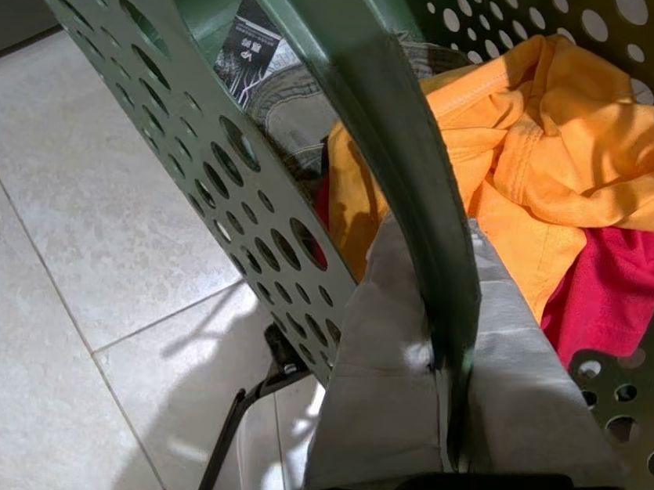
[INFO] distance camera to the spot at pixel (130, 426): 739 mm.
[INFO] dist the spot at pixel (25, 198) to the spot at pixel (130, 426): 342 mm.
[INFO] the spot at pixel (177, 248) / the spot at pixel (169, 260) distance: 20 mm.
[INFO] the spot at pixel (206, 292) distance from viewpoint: 748 mm.
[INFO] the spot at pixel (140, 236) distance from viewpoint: 745 mm.
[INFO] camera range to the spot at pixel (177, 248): 748 mm.
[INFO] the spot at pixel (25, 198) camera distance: 735 mm.
